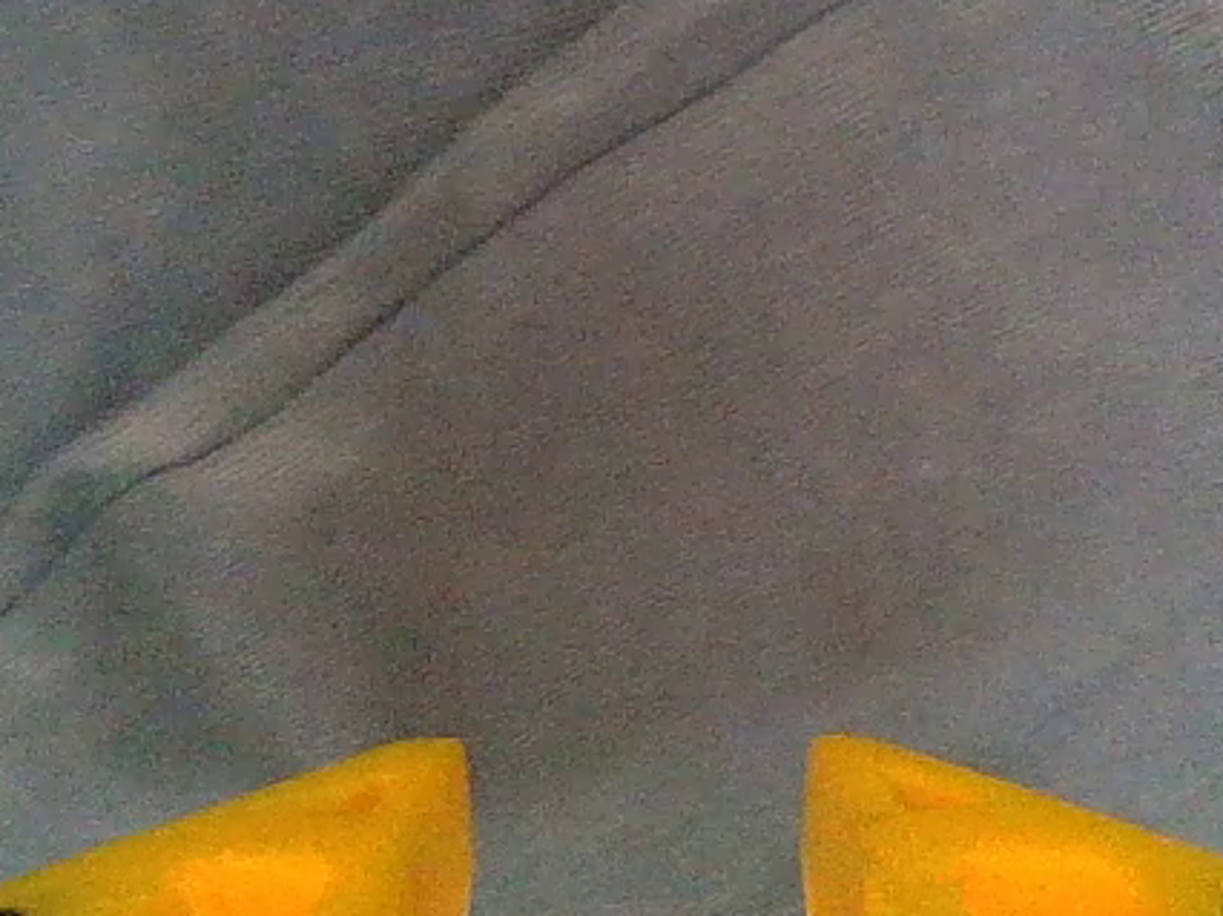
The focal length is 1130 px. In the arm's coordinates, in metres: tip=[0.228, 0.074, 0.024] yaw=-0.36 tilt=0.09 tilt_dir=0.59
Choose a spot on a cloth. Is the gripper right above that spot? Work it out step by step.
Cloth: pixel (971, 334)
Going straight down, the gripper lands at: (632, 694)
Gap right in the image ~ 0.029 m
Gap up in the image ~ 0.034 m
Image right, in the arm's axes = (cos(yaw), sin(yaw)) = (cos(-0.36), sin(-0.36)) = (0.936, -0.352)
Image up, in the arm's axes = (-sin(yaw), cos(yaw)) = (0.352, 0.936)
Move = gap right * image right + gap up * image up = 0.029 * (0.936, -0.352) + 0.034 * (0.352, 0.936) = (0.039, 0.022) m
New position = tip + move = (0.228, 0.074) + (0.039, 0.022) = (0.267, 0.096) m
Distance to move = sqrt(0.039**2 + 0.022**2) = 0.045 m
Lined up (within 0.02 m)? 0.045 >= 0.02, so no
